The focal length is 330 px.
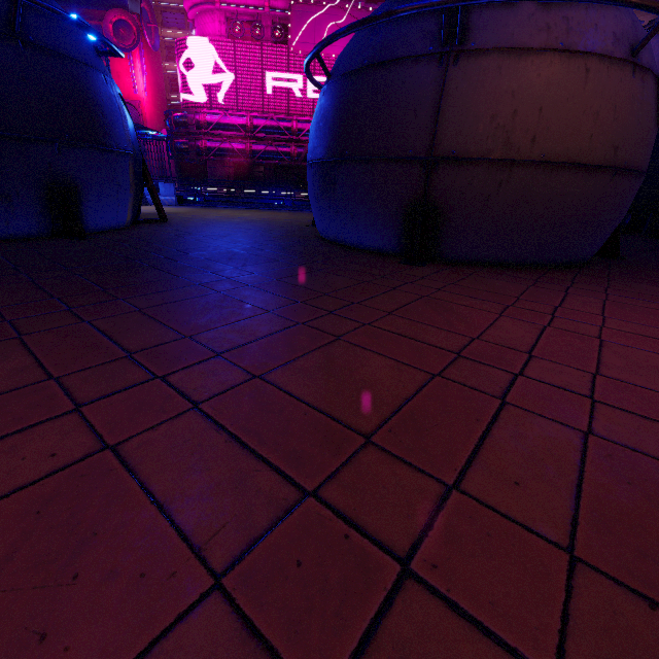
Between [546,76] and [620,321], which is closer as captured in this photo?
[620,321]

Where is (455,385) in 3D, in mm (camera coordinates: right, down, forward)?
(852, 379, 2227)

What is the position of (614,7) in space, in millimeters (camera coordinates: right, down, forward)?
(4442, -5020, 5141)

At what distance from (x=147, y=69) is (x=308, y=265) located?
57.1 metres

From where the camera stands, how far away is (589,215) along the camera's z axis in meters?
5.77

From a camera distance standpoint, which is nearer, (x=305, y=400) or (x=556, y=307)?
(x=305, y=400)

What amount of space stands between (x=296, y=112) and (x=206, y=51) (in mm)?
10659

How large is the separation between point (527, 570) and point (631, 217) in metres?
18.7

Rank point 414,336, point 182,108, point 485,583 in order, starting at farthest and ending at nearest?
point 182,108 > point 414,336 > point 485,583

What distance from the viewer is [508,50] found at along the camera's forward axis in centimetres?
491

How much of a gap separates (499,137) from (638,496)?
5.38 m

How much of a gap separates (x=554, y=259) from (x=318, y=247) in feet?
15.1

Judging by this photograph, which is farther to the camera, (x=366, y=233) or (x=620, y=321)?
(x=366, y=233)

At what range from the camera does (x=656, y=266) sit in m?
7.07

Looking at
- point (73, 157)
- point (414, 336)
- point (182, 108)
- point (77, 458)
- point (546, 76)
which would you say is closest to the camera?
point (77, 458)

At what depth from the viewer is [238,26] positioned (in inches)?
1382

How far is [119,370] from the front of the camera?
86.2 inches

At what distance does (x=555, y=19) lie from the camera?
4895 millimetres

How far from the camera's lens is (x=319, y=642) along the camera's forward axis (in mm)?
934

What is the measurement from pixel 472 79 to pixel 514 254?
2.91 meters

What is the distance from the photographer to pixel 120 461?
4.88 feet

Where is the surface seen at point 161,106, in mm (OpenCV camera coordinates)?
(-25036, -33152, 49000)

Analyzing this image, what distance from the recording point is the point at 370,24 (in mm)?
5402
